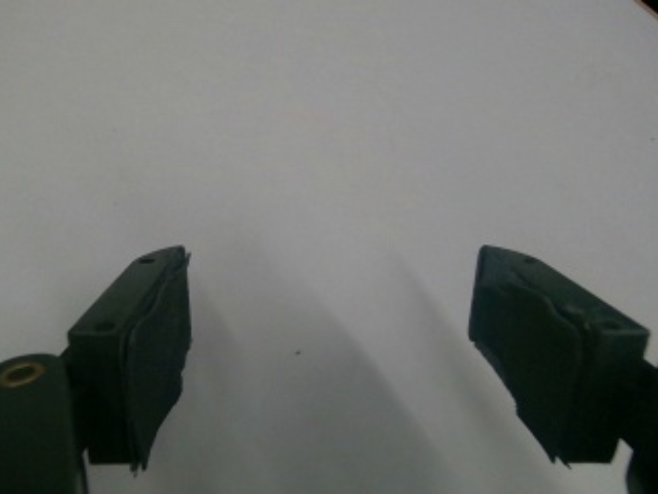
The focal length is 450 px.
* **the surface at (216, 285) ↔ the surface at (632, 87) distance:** 28.0 cm
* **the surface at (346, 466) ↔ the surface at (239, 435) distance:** 2.7 cm
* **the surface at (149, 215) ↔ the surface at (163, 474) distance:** 6.6 cm
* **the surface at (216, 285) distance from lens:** 11.8 cm
